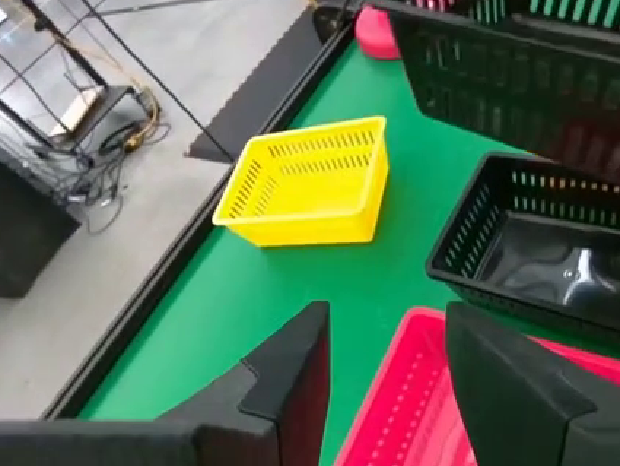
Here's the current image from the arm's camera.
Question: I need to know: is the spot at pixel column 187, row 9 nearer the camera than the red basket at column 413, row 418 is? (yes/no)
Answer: no

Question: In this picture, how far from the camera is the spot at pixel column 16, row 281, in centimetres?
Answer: 227.2 centimetres

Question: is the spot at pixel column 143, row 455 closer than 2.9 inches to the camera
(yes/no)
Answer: yes

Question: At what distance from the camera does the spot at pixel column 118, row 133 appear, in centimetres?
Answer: 286.3 centimetres

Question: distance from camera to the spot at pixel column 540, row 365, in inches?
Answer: 2.7 inches

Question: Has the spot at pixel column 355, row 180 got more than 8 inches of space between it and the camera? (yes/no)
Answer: yes

